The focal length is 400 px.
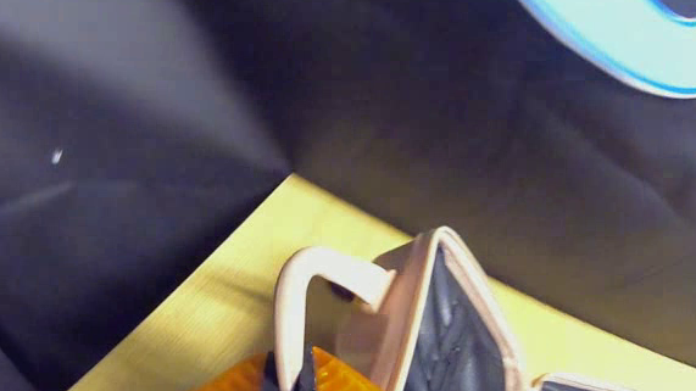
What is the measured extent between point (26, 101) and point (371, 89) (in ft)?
1.059

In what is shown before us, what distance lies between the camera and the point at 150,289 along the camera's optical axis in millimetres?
408

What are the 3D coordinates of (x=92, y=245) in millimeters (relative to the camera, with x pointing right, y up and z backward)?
(-290, -70, -376)

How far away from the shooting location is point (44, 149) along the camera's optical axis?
30.1cm

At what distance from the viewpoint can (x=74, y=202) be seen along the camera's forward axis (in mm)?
357

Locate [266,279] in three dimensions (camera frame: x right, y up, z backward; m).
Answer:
(-0.078, -0.095, -0.368)

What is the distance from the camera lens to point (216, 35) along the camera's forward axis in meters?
0.311

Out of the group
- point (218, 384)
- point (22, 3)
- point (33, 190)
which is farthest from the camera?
point (33, 190)

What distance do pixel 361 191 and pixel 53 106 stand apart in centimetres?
34.5

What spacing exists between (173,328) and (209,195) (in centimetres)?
19.7

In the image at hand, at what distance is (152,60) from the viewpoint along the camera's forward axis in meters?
0.309

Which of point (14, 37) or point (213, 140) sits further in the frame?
point (213, 140)

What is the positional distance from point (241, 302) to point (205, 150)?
7.36 inches

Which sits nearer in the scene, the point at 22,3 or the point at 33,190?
the point at 22,3

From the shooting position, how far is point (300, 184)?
18.55 inches

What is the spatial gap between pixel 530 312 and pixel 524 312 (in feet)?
0.043

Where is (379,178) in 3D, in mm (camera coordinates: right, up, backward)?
(35, 20, -419)

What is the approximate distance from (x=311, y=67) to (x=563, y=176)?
0.875 ft

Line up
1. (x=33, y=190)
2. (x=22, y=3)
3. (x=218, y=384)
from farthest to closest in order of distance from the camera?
1. (x=33, y=190)
2. (x=22, y=3)
3. (x=218, y=384)

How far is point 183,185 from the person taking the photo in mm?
419

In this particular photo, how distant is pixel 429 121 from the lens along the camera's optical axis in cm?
34.2

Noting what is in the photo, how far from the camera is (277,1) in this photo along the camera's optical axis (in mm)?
286
